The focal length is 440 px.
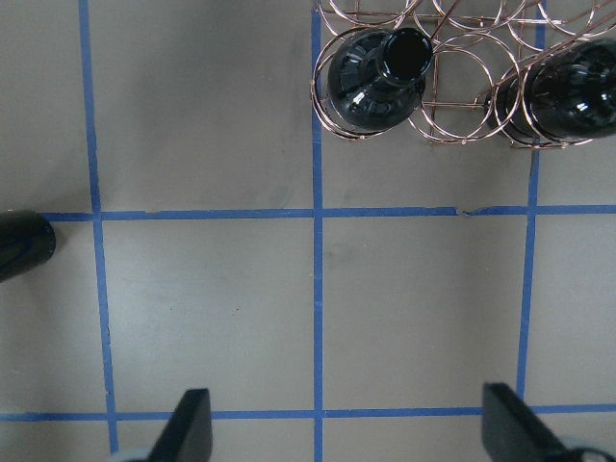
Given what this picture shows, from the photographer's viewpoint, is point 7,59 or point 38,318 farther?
point 38,318

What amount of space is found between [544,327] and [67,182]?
1.841 feet

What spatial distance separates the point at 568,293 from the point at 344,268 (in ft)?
0.848

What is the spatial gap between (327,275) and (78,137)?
31.1 cm

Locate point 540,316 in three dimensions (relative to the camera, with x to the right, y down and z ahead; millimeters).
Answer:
(261, 101, 511)

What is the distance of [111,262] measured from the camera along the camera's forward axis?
1.639ft

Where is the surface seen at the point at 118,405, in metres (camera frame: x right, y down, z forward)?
(-0.230, 0.210, 0.524)

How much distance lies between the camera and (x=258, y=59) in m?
0.469

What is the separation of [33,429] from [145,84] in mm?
428

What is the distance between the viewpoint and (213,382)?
20.50 inches

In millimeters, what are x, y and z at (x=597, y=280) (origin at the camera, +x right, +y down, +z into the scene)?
(323, 60, 505)

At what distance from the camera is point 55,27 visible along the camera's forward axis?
1.519 ft

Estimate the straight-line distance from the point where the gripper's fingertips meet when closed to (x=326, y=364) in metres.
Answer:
0.372

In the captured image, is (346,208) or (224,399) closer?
(346,208)

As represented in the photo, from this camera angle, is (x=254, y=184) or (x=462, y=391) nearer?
(x=254, y=184)

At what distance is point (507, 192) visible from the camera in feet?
1.609

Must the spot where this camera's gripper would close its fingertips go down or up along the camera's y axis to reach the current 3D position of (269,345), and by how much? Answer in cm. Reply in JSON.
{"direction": "down", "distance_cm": 7.5}

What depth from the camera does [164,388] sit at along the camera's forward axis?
0.521 meters

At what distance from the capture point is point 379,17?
46.1 cm

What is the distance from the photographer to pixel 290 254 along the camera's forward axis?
0.499 m

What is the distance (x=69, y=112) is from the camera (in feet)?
1.560

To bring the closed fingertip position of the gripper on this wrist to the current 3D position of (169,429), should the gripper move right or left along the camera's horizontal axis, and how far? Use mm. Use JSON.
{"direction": "left", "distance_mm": 49}

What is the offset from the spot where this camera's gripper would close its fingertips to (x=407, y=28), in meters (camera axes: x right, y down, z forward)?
(0.036, -0.161, 0.064)

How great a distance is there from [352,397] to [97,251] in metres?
0.337

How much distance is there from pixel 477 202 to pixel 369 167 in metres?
0.127
